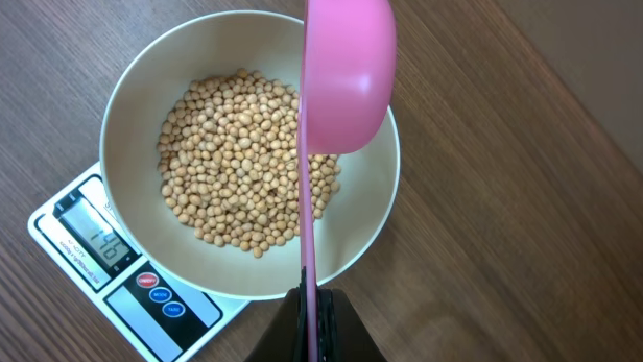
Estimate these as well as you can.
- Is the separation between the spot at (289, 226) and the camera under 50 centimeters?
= yes
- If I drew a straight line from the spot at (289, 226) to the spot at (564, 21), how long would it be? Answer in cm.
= 36.8
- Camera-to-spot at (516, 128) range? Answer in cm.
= 36.1
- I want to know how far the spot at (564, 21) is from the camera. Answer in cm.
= 36.2
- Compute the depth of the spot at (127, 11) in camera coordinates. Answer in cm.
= 28.5
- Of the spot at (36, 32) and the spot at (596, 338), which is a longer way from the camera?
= spot at (596, 338)
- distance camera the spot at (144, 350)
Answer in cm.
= 23.8
